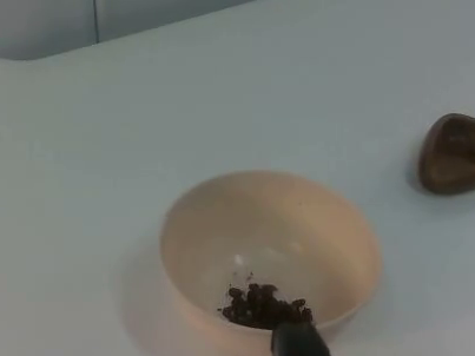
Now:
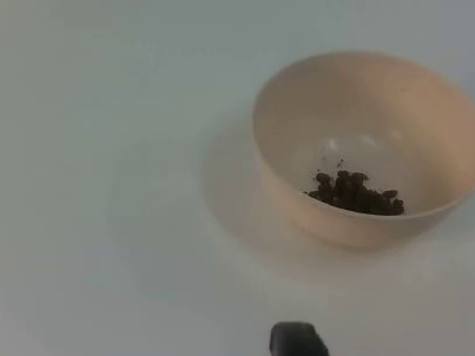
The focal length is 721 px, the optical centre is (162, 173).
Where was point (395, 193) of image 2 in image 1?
[303, 302]
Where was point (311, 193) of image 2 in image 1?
[225, 310]
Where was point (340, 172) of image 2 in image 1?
[250, 285]
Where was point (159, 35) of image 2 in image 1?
[70, 165]
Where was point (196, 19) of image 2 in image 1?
[104, 146]
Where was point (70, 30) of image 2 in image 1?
out of view
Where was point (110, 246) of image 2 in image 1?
out of view
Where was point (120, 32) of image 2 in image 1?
[32, 164]
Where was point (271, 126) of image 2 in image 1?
[180, 247]
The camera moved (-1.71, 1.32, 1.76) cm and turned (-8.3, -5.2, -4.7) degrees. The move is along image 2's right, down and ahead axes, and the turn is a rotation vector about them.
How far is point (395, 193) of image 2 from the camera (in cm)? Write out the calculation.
Match in image 1: (303, 302)
Lens distortion: small
With the camera's turn undone = (303, 302) rotated by (8.3, 5.2, 4.7) degrees = (363, 212)
Parallax in x = 363 - 395 = -32 px
Pixels from centre = 363 - 162 = 201 px
Depth = (focal length · move right - pixels from centre · move ahead) / parallax = (721 · (-1.71) - 201 · 1.76) / (-32) = (-1232.91 - 353.76) / (-32) = -1586.67 / (-32) = 49.6 cm
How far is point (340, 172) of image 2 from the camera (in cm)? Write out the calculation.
Match in image 1: (250, 285)
Lens distortion: small
With the camera's turn undone = (250, 285) rotated by (8.3, 5.2, 4.7) degrees = (311, 190)
Parallax in x = 311 - 340 = -29 px
Pixels from centre = 311 - 162 = 149 px
Depth = (focal length · move right - pixels from centre · move ahead) / parallax = (721 · (-1.71) - 149 · 1.76) / (-29) = (-1232.91 - 262.24) / (-29) = -1495.15 / (-29) = 51.6 cm
